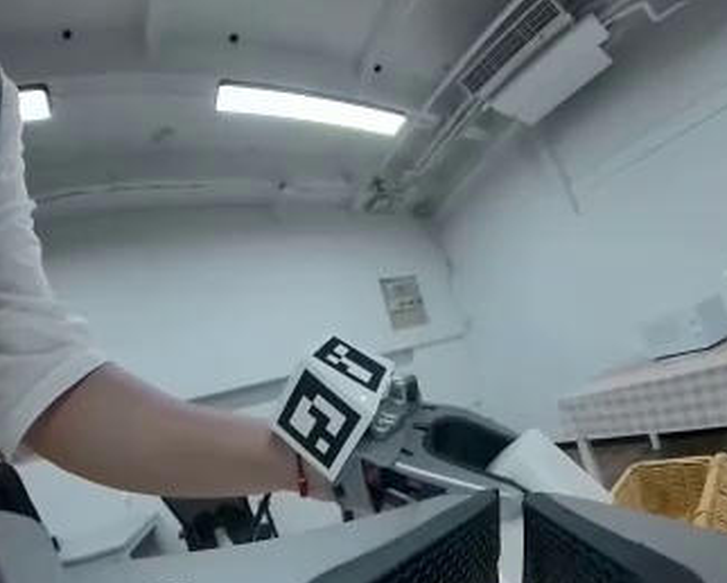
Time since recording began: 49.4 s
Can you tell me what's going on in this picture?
In a pale room with ceiling lights, a person's arm reaches in beside a grey device carrying black-and-white square markers, with a wicker basket and a checked-cloth table off to the right.
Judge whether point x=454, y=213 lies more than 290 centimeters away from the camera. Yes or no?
Yes.
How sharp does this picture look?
Somewhat soft and blurry
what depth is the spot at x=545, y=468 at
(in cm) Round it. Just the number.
19
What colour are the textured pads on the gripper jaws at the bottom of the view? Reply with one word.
Black
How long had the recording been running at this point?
49.4 seconds
